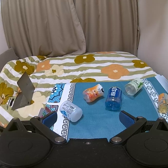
Q: Say how far the flowered quilt located at 90,67 is from the grey folding stand located at 24,93. Give it in inches. Just the number.
A: 28.0
Q: Let me know the depth of the grey folding stand located at 24,93. Give it in inches. Just the number.
A: 25.4
Q: For this image, determine the depth of the flowered quilt located at 90,67. Give it in inches. Just the number.
A: 41.2
Q: How far does the camera sit from the blue cloth located at 96,122 in inches? Just the number.
A: 13.6
Q: is the camera less than 2 inches away from pixel 36,126
A: No.
Q: From the camera, how far is pixel 147,162 in inches? Just the number.
A: 1.2
